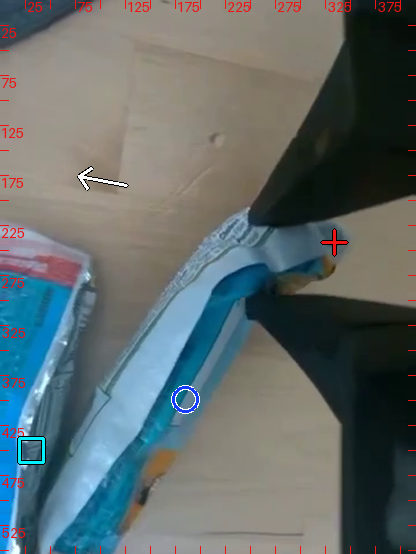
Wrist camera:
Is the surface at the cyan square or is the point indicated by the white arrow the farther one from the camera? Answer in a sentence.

I'd go with the point indicated by the white arrow.

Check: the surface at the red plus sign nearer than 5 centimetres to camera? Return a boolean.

false

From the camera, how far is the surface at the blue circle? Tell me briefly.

Looks like 10.0 centimetres.

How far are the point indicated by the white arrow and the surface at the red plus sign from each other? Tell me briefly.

Best guess: 8.2 centimetres.

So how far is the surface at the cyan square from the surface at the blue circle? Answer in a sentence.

The distance is about 4.3 centimetres.

